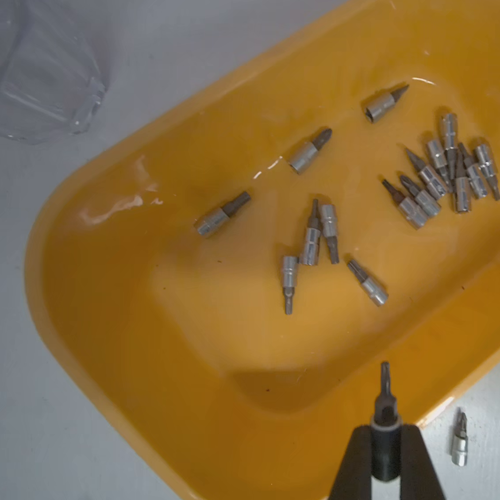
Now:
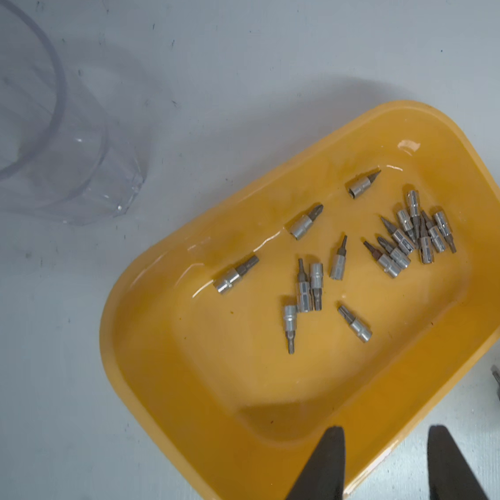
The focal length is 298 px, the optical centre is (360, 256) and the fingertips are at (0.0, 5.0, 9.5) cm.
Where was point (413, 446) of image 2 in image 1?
[433, 428]
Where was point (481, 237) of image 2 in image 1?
out of view
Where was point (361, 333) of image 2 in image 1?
[375, 295]
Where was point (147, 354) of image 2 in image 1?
[104, 307]
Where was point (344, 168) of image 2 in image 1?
[360, 79]
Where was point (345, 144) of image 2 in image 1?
[361, 35]
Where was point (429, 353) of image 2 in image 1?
[459, 325]
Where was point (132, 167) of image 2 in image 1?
[85, 66]
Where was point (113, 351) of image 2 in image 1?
[46, 306]
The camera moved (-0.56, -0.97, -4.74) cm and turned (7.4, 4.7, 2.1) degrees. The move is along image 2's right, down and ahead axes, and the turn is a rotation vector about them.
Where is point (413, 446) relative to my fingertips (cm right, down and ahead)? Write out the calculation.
Match in image 1: (433, 428)
Lens distortion: small, but non-square pixels can throw off triangulation
Estimated depth ≈ 25.2 cm
Right of the camera ≈ 4.4 cm
Down from the camera ≈ 15.0 cm
Offset = (right, down, depth) - fingertips = (4.4, 15.0, 25.2) - (0.0, 5.0, 9.5) = (4.4, 10.0, 15.7) cm
Would the fingertips close on that exact spot? no
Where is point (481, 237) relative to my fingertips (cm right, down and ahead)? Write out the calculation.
Match in image 1: out of view, so can't triangulate
Estimated depth ≈ 24.6 cm
Right of the camera ≈ 10.0 cm
Down from the camera ≈ -1.4 cm
Offset = (right, down, depth) - fingertips = (10.0, -1.4, 24.6) - (0.0, 5.0, 9.5) = (10.0, -6.4, 15.1) cm
Would the fingertips close on that exact spot? no
